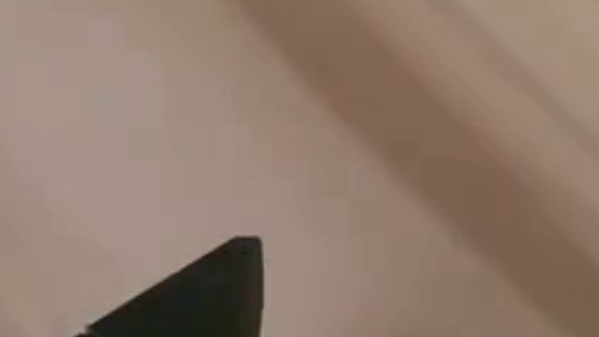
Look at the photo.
Pixel [426, 153] is farther from the camera than pixel [220, 312] by 12 centimeters.
The straight-line distance between pixel [426, 153] and pixel [294, 102] is 4 centimeters.
Seen from the camera, pixel [294, 102] lies at a depth of 22 centimeters.
The z-distance from the camera to pixel [52, 86] is 24 centimeters.
